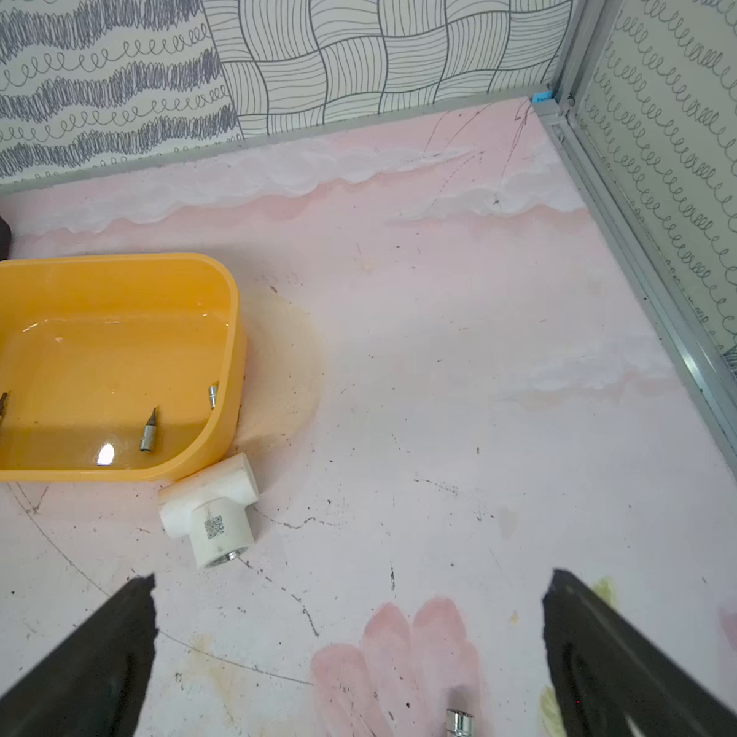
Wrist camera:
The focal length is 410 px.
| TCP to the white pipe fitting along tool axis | 0.14 m. |
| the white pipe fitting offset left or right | 0.09 m to the left. |
